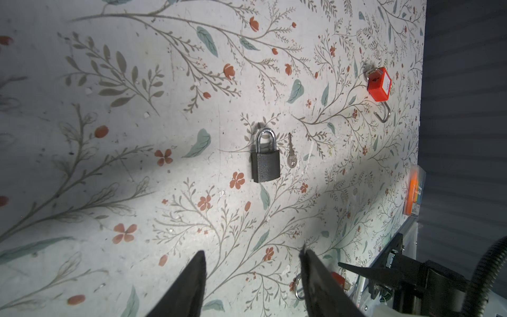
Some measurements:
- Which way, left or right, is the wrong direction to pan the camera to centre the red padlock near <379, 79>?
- Left.
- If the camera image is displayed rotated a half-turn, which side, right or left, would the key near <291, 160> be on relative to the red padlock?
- Right.
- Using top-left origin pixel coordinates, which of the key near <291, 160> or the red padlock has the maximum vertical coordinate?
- The key.
